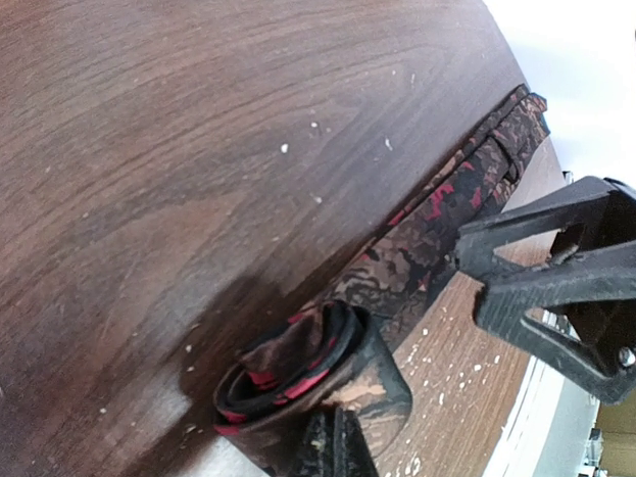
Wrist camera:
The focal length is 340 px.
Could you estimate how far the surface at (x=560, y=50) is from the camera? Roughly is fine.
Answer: I'd estimate 15 inches.
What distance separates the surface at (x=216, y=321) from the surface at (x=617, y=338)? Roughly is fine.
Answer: The distance is about 6 inches.
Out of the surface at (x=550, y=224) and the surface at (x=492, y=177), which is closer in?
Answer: That would be the surface at (x=550, y=224).
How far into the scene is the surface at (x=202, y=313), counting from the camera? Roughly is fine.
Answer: The depth is 4 inches.
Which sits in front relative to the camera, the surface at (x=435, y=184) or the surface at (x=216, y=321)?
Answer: I'd say the surface at (x=216, y=321).
